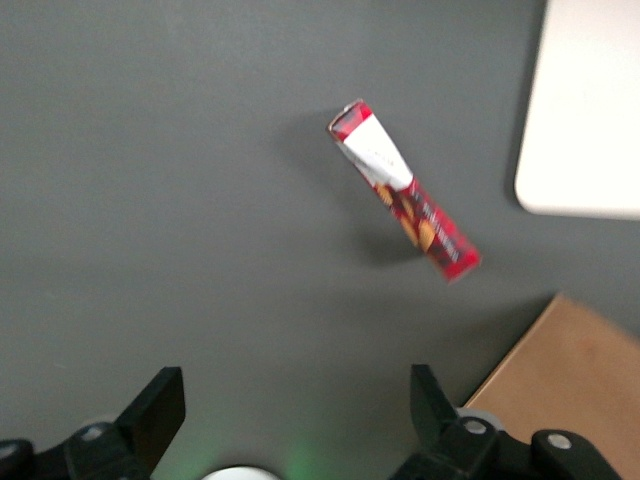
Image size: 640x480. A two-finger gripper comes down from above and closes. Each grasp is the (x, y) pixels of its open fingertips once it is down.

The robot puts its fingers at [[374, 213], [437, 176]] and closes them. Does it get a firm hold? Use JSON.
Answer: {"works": true}

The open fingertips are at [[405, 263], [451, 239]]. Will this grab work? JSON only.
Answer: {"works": false, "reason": "finger_hits_object"}

